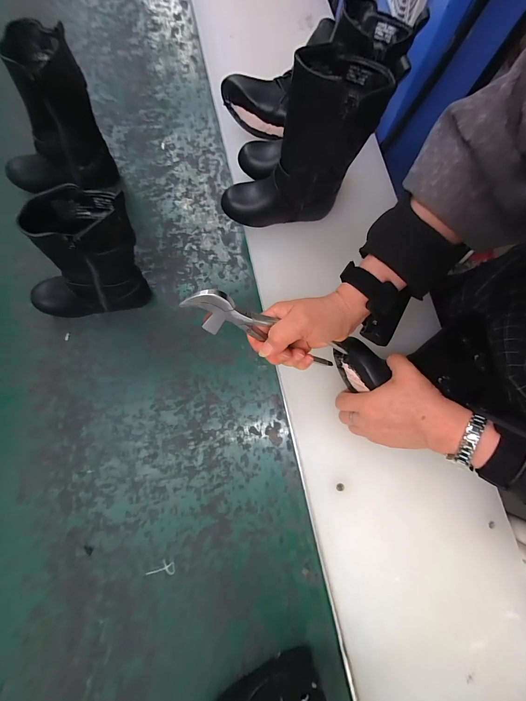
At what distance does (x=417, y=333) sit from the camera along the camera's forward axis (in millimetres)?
419

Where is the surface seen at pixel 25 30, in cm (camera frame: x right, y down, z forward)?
(-28.0, -37.7, 34.7)

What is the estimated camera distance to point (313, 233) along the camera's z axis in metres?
0.45

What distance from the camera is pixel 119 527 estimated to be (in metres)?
0.40

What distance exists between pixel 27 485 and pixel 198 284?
0.38m

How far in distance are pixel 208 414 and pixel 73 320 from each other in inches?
10.25

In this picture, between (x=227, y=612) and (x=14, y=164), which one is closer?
(x=227, y=612)

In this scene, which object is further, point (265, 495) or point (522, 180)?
point (265, 495)

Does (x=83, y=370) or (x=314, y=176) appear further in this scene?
(x=83, y=370)

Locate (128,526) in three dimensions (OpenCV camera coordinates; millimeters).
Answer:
(-184, 240, 402)

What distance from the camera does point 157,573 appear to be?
1.287ft

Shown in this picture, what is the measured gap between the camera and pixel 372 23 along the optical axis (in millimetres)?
321

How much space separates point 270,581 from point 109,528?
0.23 metres

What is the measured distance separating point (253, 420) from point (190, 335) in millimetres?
159

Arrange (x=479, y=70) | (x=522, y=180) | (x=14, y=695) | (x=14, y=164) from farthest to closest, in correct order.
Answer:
(x=14, y=164) → (x=479, y=70) → (x=14, y=695) → (x=522, y=180)

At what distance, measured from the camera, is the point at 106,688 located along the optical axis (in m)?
0.36

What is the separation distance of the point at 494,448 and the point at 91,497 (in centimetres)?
48.4

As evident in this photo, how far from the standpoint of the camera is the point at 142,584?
389 millimetres

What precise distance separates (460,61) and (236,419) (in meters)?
0.60

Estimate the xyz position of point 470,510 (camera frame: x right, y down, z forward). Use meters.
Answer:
(0.266, 0.206, 0.379)

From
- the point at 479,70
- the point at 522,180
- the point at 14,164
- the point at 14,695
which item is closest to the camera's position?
the point at 522,180

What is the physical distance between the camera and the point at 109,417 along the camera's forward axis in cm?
42.8

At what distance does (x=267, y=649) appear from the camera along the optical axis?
38.2cm
